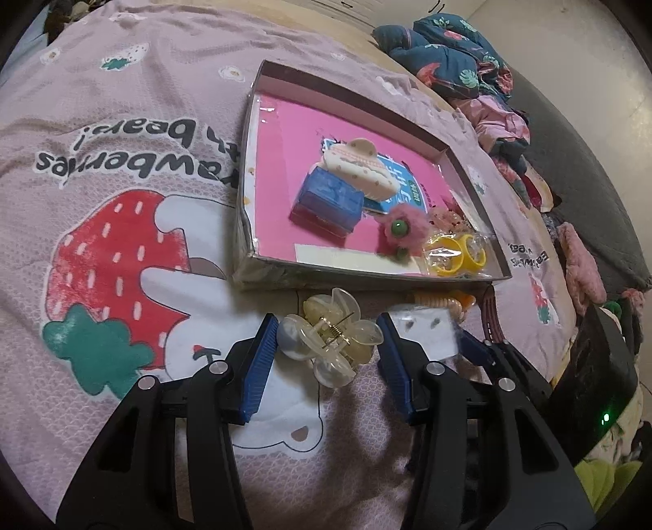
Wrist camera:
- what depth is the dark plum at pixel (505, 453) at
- Dark plum not found
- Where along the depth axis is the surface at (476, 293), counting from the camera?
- 247 millimetres
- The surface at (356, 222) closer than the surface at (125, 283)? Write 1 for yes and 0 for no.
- 0
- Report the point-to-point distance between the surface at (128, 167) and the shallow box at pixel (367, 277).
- 167 millimetres
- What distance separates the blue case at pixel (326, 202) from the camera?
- 158 millimetres
